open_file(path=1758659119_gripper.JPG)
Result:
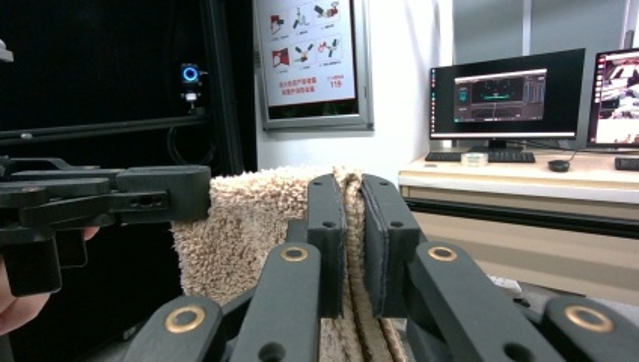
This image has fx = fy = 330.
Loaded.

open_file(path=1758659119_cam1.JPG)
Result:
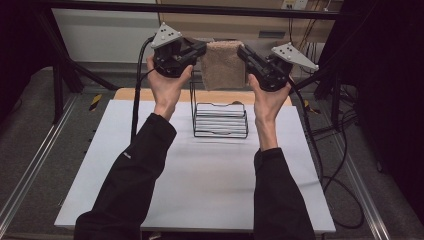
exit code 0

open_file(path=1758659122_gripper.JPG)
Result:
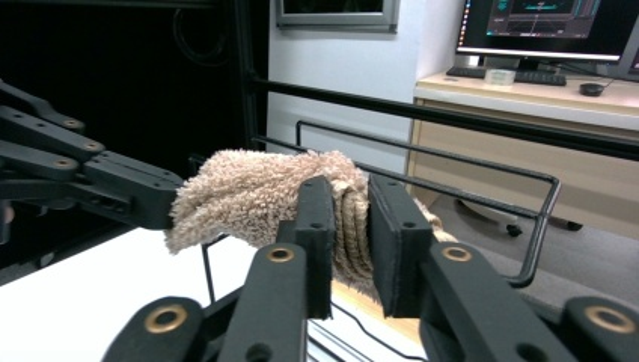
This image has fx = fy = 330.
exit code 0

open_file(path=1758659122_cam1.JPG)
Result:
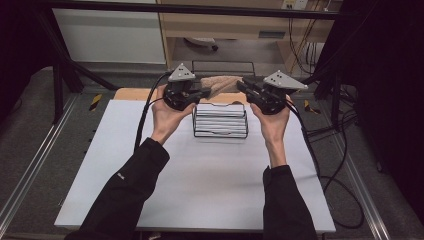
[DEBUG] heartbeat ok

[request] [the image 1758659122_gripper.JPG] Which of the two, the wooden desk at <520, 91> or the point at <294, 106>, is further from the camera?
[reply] the point at <294, 106>
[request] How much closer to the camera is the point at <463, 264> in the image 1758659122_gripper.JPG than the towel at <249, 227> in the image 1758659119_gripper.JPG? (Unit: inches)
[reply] 3 inches
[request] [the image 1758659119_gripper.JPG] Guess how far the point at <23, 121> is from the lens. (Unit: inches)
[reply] 41 inches
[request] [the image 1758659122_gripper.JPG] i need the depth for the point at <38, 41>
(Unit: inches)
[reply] 41 inches
